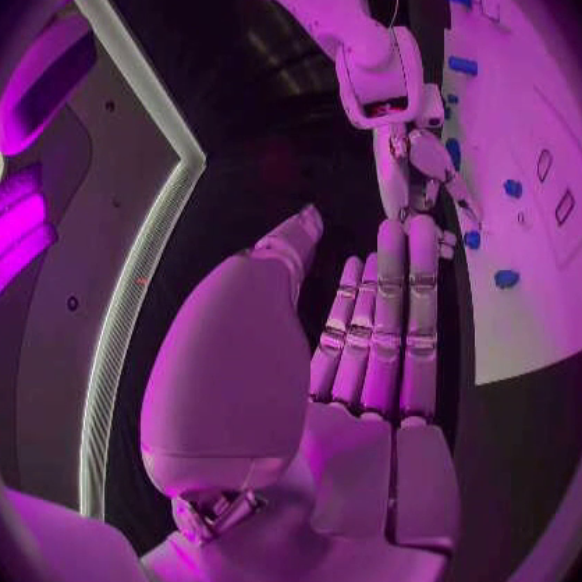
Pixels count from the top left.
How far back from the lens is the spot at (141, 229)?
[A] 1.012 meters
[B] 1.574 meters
A
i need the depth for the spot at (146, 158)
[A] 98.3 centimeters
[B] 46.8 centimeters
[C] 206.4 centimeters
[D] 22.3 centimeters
A
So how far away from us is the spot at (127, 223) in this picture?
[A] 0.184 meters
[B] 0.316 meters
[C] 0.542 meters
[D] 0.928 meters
D
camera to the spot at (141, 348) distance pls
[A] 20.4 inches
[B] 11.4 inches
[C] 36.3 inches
C
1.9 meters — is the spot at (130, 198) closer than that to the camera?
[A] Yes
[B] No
A
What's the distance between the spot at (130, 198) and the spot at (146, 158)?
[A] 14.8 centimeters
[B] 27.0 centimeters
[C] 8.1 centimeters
B
